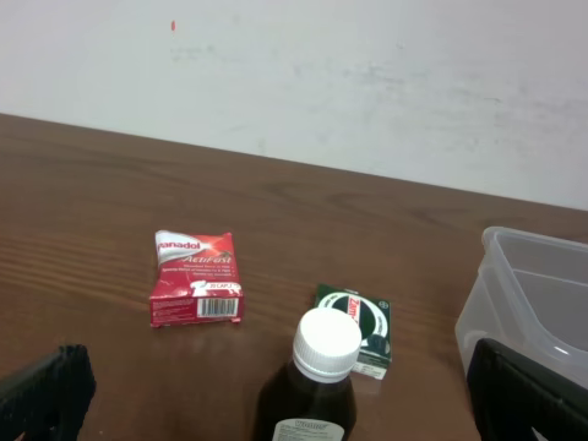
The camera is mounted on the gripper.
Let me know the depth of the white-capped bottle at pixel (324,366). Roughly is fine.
18 centimeters
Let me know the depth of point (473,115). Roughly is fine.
56 centimeters
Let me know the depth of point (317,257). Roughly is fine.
42 centimeters
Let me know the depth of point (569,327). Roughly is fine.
36 centimeters
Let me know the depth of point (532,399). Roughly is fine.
8 centimeters
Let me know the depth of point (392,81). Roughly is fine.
54 centimeters
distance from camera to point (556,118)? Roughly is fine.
55 centimeters
